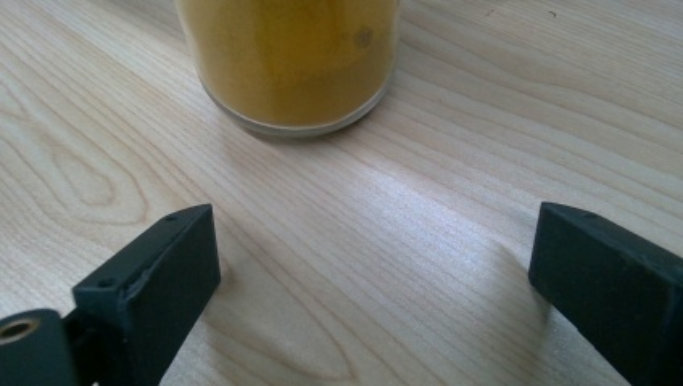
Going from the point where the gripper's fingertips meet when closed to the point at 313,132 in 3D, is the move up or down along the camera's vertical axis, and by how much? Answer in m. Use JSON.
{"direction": "up", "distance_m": 0.024}

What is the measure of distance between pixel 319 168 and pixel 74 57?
0.103 meters

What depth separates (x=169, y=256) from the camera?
0.061m

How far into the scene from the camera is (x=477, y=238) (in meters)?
0.095

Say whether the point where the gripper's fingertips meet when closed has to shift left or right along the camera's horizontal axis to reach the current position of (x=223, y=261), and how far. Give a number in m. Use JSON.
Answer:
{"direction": "left", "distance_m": 0.040}

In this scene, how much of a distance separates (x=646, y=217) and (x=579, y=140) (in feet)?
0.094

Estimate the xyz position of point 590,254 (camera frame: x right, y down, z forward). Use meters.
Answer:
(0.048, 0.012, 0.066)

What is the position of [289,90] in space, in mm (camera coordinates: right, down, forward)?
(-14, -27, 92)

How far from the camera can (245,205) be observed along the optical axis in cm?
10.0

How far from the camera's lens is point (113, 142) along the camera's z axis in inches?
4.33

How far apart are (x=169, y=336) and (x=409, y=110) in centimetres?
9.3

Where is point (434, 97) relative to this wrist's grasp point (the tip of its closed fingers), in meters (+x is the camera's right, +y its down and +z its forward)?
(0.023, -0.039, 0.006)

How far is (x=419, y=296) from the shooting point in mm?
88

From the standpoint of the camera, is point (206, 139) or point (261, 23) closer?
point (261, 23)

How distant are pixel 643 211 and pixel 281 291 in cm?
10.4

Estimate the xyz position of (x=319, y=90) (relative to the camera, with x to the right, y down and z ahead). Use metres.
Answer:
(-0.006, -0.027, 0.093)

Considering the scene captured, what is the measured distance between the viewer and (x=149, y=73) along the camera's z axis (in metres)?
0.124

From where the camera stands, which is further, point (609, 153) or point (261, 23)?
point (609, 153)

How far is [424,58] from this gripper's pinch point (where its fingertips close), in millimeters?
61

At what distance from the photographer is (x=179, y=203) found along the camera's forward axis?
100 millimetres

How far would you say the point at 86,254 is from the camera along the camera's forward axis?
0.093 m

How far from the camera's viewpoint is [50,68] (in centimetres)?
12.5

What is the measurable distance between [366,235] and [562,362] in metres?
0.055

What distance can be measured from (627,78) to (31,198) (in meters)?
0.197

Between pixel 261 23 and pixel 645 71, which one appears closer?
pixel 261 23
